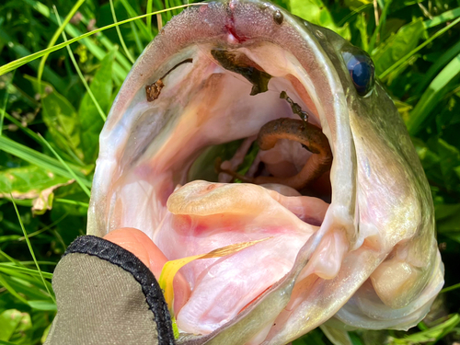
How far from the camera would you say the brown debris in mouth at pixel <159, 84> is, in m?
about 0.248 m
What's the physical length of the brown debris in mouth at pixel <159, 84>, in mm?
about 21 mm
